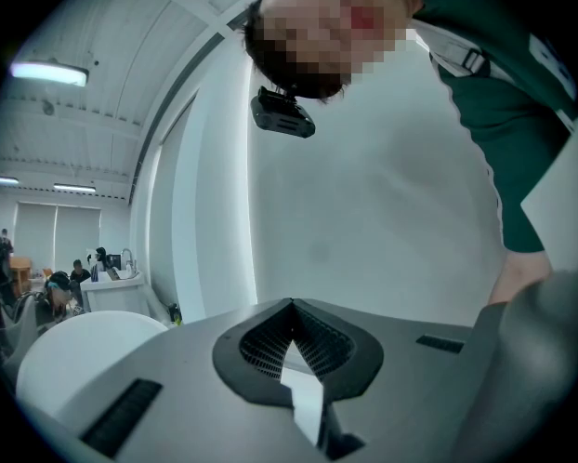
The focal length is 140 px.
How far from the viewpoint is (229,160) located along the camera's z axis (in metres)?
0.410

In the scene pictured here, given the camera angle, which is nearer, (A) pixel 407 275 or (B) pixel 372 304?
(A) pixel 407 275

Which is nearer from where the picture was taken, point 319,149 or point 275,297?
point 319,149

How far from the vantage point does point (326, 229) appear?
0.319m

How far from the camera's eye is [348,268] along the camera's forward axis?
29.2 cm

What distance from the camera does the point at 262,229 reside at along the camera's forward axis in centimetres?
42.1

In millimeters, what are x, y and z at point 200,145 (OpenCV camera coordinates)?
(-267, -260, 344)

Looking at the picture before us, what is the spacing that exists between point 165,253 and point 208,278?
1.009m

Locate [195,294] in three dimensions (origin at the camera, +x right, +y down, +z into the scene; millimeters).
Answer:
(-251, 169, 319)

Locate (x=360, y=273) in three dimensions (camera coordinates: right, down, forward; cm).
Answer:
(15.3, 9.2, 27.8)

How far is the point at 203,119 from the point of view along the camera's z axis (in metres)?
0.366

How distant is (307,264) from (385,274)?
0.590 ft

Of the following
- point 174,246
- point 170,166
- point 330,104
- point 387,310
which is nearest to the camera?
point 387,310

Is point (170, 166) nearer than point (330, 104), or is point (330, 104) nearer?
point (330, 104)

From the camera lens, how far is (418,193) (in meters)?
0.216

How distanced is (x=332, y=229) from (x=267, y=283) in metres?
0.254

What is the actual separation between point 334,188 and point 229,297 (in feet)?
1.320

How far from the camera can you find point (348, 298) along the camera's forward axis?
0.949 feet

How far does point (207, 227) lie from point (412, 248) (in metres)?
0.473

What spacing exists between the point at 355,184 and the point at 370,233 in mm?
112

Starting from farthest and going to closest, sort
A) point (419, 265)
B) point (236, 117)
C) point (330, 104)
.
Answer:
point (236, 117)
point (330, 104)
point (419, 265)

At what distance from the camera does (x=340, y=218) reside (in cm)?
30.2

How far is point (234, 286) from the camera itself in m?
0.379
